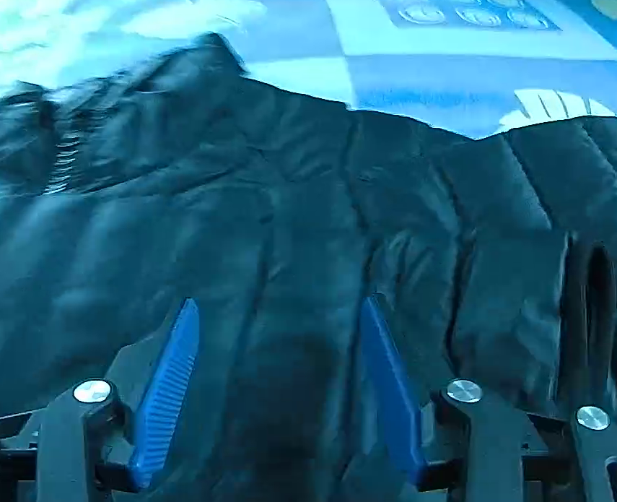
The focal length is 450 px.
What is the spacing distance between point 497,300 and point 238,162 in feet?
0.418

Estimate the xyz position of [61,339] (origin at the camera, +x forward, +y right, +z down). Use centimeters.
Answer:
(14.6, -9.1, 3.6)

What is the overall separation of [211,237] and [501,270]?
0.370ft

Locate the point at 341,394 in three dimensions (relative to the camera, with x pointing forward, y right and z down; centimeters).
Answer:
(13.5, 1.1, 4.5)

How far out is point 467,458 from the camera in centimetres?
6.3

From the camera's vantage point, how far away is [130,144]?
0.211 meters

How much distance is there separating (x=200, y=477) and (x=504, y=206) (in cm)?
14.9

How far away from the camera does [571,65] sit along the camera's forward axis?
0.901 ft

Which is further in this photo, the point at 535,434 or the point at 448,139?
the point at 448,139

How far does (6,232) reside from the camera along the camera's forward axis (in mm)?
176

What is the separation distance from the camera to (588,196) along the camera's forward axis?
15.9 centimetres

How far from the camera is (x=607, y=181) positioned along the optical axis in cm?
15.8

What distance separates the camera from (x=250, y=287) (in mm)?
163

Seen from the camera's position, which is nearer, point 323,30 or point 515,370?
point 515,370

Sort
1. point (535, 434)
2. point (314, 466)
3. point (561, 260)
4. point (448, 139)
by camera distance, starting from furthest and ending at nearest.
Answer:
1. point (448, 139)
2. point (561, 260)
3. point (314, 466)
4. point (535, 434)

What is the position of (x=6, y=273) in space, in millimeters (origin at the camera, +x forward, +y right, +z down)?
(162, -131, 14)

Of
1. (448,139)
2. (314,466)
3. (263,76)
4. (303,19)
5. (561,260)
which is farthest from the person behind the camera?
(303,19)

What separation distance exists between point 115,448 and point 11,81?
415mm

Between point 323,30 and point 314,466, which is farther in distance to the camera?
point 323,30

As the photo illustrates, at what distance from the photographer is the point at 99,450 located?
0.065m

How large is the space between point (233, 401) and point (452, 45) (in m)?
0.285

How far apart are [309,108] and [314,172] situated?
0.050 metres

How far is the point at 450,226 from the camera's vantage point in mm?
169
